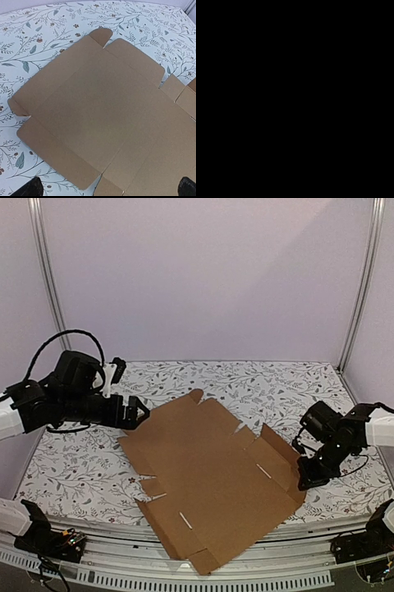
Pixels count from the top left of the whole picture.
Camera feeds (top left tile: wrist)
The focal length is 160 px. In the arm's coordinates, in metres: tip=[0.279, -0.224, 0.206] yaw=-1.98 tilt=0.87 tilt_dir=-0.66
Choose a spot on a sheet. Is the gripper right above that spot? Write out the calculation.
Sheet: at (103, 105)
Where the gripper would land: (80, 176)
Offset right in the image ≈ 0.041 m
Offset up in the image ≈ 0.147 m
Image right, in the arm's axes = (cos(yaw), sin(yaw)) = (cos(-1.98), sin(-1.98)) = (-0.398, -0.917)
Image up, in the arm's axes = (-sin(yaw), cos(yaw)) = (0.917, -0.398)
Move = offset right × image right + offset up × image up = 0.041 × (-0.398, -0.917) + 0.147 × (0.917, -0.398) = (0.118, -0.096) m
Goal = tip + move = (0.279, -0.224) + (0.118, -0.096) = (0.397, -0.320) m
Distance to move = √(0.118² + (-0.096)²) = 0.152 m
Lined up (within 0.02 m)? 0.152 ≥ 0.02, so no
